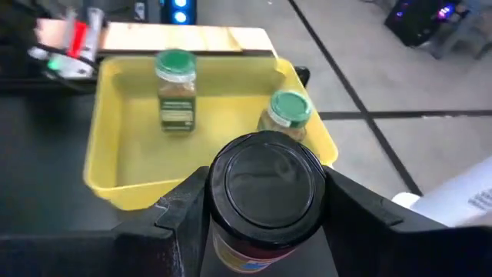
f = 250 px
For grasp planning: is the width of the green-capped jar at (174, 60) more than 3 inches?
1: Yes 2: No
2
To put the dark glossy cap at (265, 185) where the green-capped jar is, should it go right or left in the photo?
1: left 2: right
1
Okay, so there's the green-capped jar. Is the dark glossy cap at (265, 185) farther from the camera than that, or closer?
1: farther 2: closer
2
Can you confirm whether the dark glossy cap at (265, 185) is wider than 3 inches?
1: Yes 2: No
2
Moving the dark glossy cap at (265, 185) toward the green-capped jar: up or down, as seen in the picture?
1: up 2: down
1
